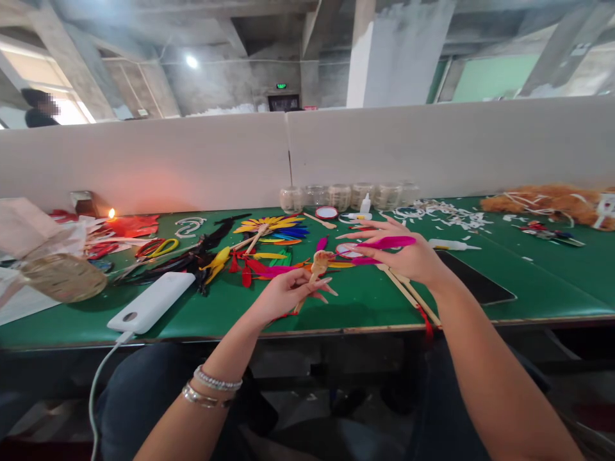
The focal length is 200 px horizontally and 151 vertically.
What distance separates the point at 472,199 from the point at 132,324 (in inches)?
44.93

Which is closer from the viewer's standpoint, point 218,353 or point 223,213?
point 218,353

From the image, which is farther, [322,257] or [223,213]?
[223,213]

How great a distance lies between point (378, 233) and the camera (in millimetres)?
273

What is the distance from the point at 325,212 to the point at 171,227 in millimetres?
540

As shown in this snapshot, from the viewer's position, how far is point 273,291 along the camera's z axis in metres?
0.273

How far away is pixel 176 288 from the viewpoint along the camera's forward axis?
383 mm

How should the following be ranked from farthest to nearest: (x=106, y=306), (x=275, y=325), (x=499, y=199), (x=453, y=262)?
(x=499, y=199) → (x=453, y=262) → (x=106, y=306) → (x=275, y=325)

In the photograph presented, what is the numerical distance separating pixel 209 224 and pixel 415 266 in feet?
2.135

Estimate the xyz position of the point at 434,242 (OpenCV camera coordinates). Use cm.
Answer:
(32.0, 3.9, 53.4)

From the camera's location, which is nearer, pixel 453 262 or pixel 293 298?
pixel 293 298

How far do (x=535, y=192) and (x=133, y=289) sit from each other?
1247mm

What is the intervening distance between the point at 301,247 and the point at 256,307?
289mm

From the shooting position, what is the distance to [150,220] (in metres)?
0.734

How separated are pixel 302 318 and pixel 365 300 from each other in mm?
123

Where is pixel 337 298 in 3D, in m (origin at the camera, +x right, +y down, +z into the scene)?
(0.055, 0.167, 0.379)

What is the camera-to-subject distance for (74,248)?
1.771 ft

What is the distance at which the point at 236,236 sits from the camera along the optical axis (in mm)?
604

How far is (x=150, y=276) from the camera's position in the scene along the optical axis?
45.0 centimetres

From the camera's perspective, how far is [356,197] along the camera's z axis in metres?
0.719

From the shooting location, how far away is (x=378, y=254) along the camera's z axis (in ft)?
0.860

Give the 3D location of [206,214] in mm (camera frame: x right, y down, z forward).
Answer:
(-405, -87, 776)

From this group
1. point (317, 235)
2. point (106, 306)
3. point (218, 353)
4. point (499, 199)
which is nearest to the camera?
point (218, 353)
